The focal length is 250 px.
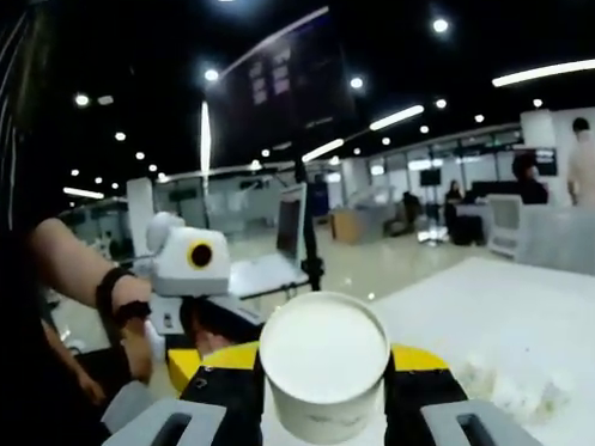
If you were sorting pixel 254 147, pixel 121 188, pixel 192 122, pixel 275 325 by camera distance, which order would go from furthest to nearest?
pixel 121 188 → pixel 192 122 → pixel 254 147 → pixel 275 325

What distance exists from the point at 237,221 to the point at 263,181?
112.8cm

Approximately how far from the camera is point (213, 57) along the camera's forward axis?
2.414 metres

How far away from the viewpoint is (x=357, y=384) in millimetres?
77

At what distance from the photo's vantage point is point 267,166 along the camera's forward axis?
19.373 feet

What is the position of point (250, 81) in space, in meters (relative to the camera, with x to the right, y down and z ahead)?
(-0.155, -0.444, 0.704)

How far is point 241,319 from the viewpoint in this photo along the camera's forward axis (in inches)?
8.50

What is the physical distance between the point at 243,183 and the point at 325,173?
75.60 inches

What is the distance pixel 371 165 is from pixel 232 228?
353.9cm

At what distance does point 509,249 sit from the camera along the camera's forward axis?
1.567 m

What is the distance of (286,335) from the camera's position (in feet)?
0.312

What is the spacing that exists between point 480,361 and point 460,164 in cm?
551.4

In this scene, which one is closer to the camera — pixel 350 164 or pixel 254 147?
pixel 254 147

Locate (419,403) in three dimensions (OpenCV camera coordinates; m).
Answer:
(0.035, 0.054, 0.055)

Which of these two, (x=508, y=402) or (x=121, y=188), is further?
(x=121, y=188)

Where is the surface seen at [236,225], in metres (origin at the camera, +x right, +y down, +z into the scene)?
(-1.413, 0.048, 5.772)

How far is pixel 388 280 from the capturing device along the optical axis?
3.086 metres

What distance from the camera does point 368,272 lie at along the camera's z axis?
3.552 metres

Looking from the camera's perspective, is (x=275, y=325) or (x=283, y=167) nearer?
(x=275, y=325)

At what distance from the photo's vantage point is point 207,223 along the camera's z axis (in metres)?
5.692

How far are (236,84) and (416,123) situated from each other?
5.385 metres

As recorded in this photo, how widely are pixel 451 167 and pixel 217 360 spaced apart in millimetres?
5854

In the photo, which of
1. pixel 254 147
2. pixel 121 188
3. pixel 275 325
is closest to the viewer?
pixel 275 325
